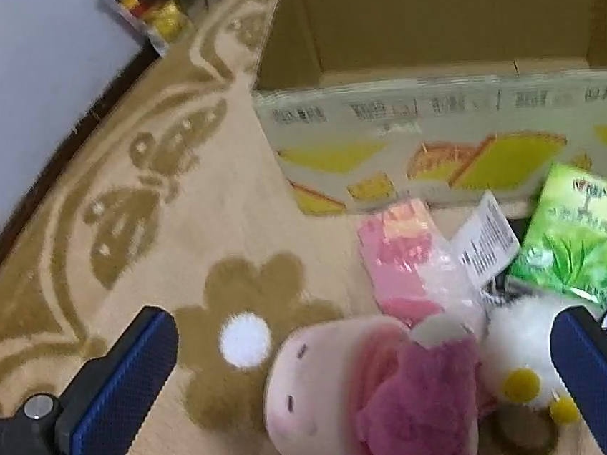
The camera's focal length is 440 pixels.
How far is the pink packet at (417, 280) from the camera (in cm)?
24.7
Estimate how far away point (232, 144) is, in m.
0.35
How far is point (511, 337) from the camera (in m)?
0.18
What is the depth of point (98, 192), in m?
0.36
